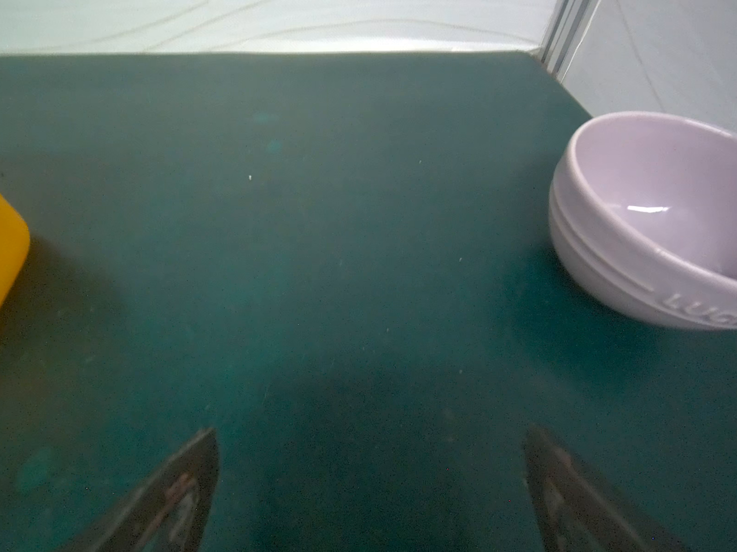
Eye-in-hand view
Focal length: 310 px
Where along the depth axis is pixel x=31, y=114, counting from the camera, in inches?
10.6 in or so.
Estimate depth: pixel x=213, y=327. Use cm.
16.8 cm.
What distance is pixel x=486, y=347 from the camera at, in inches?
Maybe 6.8 in.
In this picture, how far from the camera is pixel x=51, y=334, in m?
Close to 0.158 m.
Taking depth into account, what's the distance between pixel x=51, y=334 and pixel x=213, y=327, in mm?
81 mm or so.
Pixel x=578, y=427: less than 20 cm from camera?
yes
